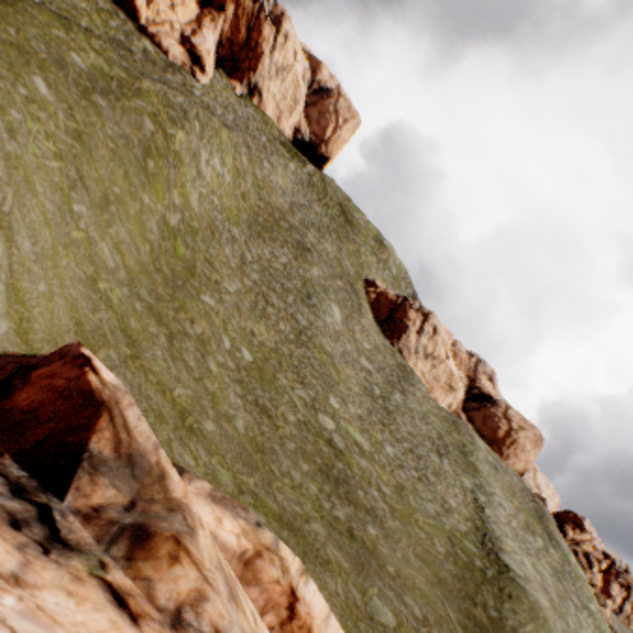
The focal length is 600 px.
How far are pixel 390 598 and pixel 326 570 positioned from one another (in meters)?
3.19

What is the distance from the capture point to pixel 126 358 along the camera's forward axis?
20174mm

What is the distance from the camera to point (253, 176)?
5726 cm

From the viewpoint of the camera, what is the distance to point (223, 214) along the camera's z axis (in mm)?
41083

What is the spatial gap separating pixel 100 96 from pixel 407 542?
2653 centimetres

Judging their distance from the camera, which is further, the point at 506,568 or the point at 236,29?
the point at 236,29

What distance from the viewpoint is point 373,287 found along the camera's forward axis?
68.0m

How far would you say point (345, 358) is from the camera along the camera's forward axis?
44215 mm

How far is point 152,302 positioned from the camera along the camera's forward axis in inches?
994

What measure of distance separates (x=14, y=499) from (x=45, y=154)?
16.5 metres

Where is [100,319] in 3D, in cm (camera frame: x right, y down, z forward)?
(-748, 16, 2015)

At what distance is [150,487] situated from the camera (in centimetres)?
1112

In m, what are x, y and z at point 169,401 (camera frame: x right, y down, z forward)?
(-5.29, 3.08, 20.70)

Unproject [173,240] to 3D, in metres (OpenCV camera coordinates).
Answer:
(-7.57, -3.75, 31.51)

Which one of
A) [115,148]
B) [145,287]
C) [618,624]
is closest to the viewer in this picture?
[145,287]

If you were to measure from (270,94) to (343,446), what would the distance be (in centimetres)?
5852

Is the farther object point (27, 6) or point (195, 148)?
point (195, 148)

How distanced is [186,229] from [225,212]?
857cm

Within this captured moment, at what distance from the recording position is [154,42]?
64725 millimetres

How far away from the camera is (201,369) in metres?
25.1

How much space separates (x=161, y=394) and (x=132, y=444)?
961cm

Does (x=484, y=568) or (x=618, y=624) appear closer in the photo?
(x=484, y=568)

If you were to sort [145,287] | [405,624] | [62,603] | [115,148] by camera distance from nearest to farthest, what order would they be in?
1. [62,603]
2. [405,624]
3. [145,287]
4. [115,148]
